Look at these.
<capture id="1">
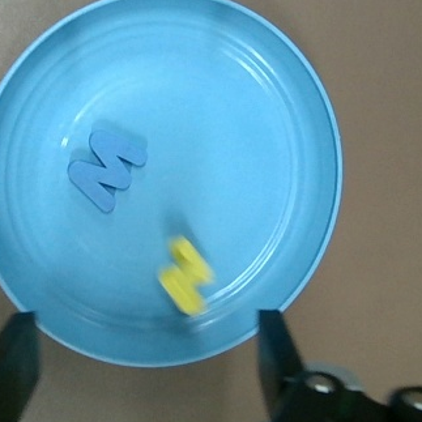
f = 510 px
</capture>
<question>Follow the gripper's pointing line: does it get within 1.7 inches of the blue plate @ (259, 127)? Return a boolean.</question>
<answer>False</answer>
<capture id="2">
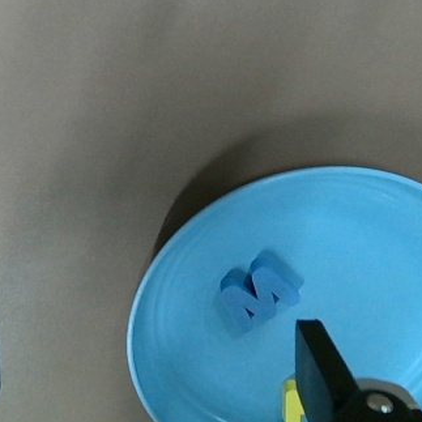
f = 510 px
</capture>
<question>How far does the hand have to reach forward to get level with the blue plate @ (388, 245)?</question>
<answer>Along the gripper's pointing direction, the blue plate @ (388, 245) lies ahead of the fingertips by 4.1 inches.</answer>
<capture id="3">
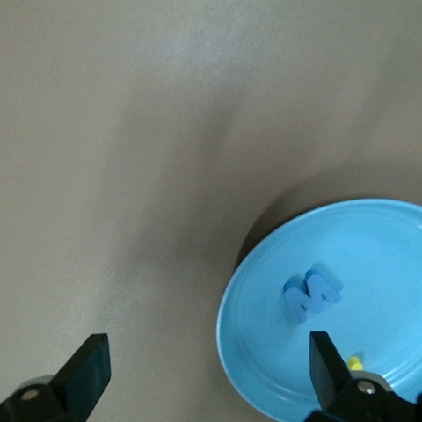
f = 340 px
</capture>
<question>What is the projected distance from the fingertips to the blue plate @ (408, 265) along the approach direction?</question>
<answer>Along the tool axis, the blue plate @ (408, 265) sits beyond the tool tip by 3.5 inches.</answer>
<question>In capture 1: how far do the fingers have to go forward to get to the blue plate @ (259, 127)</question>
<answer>For the fingertips to be even with the blue plate @ (259, 127), the arm must advance 5.4 inches.</answer>
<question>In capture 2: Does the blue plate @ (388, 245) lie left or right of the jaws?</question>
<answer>Relative to my fingers, the blue plate @ (388, 245) is on my right.</answer>
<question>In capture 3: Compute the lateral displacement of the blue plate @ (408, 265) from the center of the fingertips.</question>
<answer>The TCP must translate sideways to align with the blue plate @ (408, 265), by 5.6 inches to the right.</answer>
